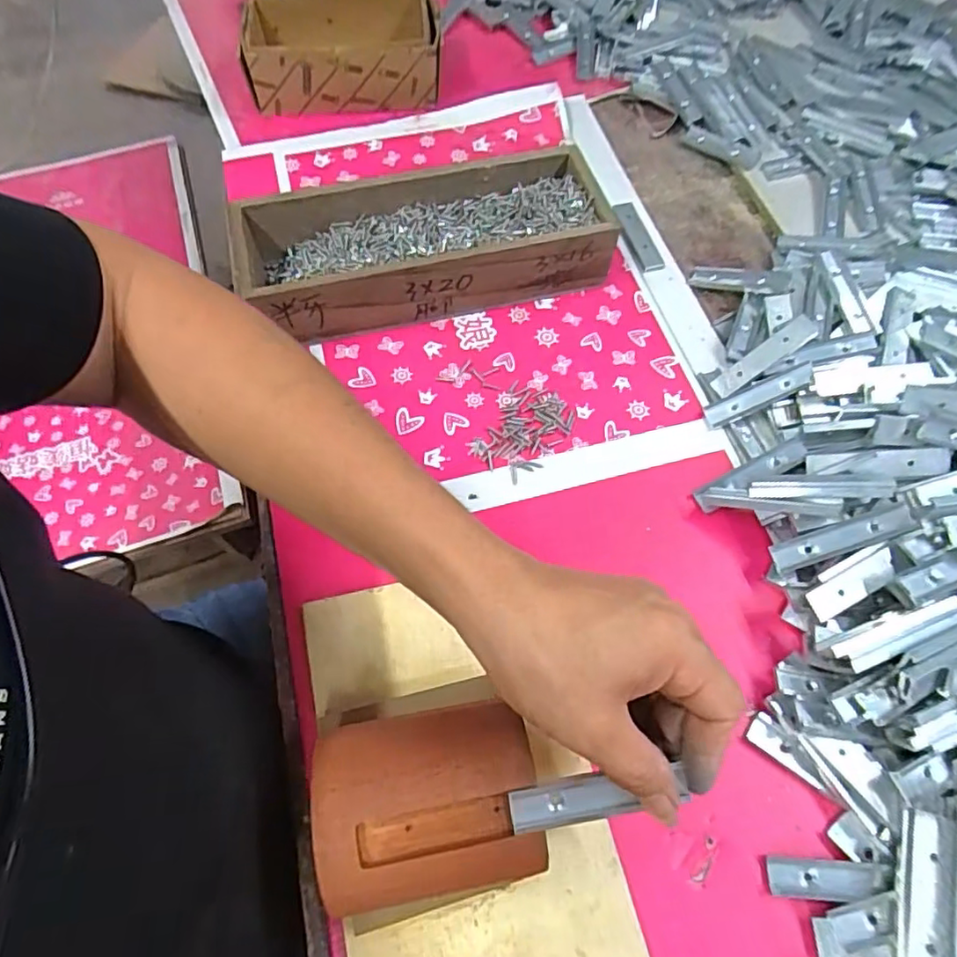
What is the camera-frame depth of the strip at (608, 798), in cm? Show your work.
Edge pixels: (509, 814), (685, 779)
Physical span parallel to the image plane ≈ 7.9 cm
Span in pixels = √((685 − 509)² + (814 − 779)²) = 179 px
Focal length ≈ 610 px
Distance from the camera = focal length × physical span ÷ span in pixels = 610 × 7.9 ÷ 179 = 26.9 cm
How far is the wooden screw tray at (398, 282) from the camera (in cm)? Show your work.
Edge pixels: (232, 280), (610, 213)
Physical span parallel to the image plane ≈ 30.9 cm
Span in pixels = √((610 − 232)² + (280 − 213)²) = 384 px
Distance from the camera = focal length × physical span ÷ span in pixels = 610 × 30.9 ÷ 384 = 49.1 cm
